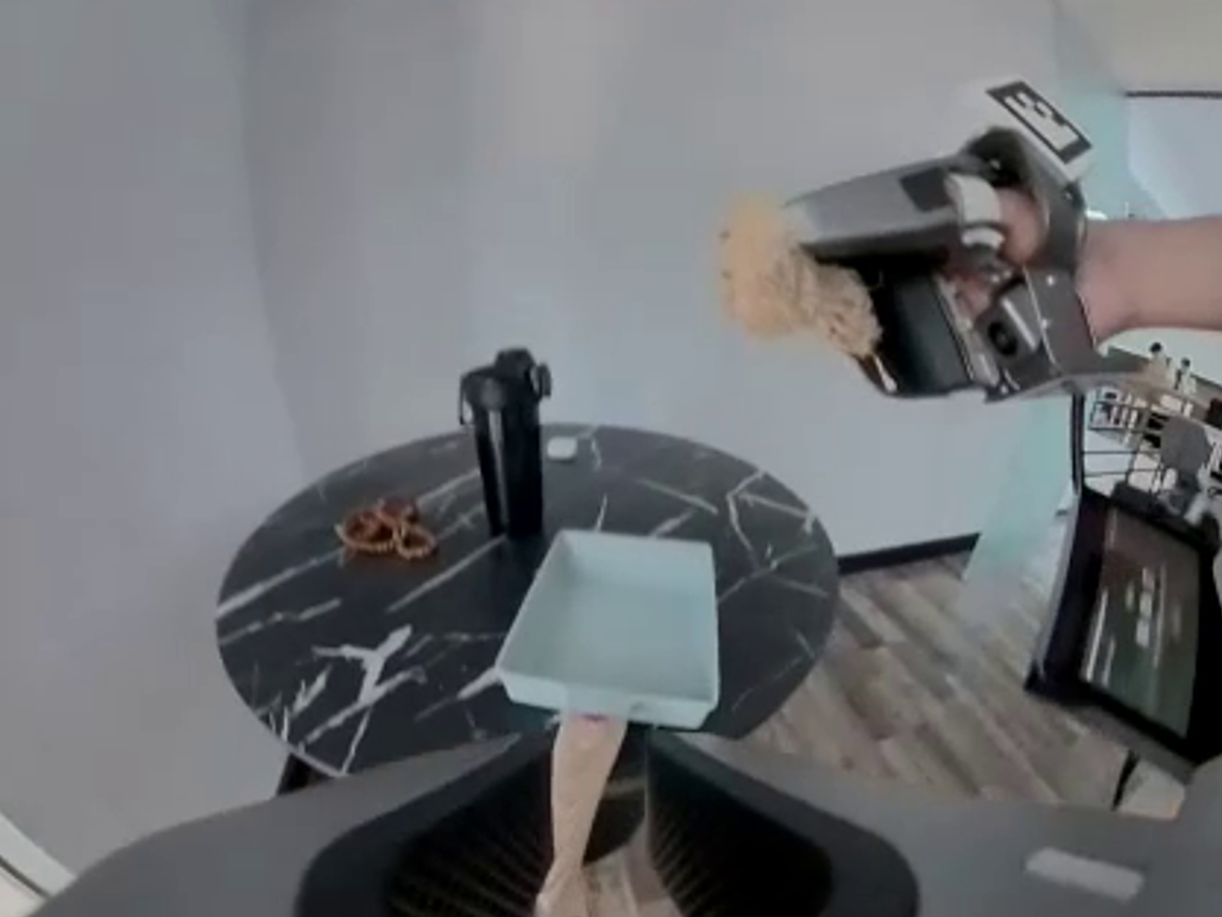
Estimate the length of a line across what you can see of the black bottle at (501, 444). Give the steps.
Physical span ≈ 8.0 cm
Edges: (474, 443), (544, 446)
Span in pixels = √((544 − 474)² + (446 − 443)²) = 70 px
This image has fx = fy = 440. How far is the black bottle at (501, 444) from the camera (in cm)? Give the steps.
Distance from the camera = focal length × physical span / span in pixels = 440 × 8.0 / 70 = 50.3 cm
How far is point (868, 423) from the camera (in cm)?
124.5
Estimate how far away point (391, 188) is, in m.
0.83
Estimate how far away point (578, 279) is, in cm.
98.4
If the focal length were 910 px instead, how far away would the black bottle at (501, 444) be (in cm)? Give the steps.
Distance from the camera = focal length × physical span / span in pixels = 910 × 8.0 / 70 = 104.0 cm
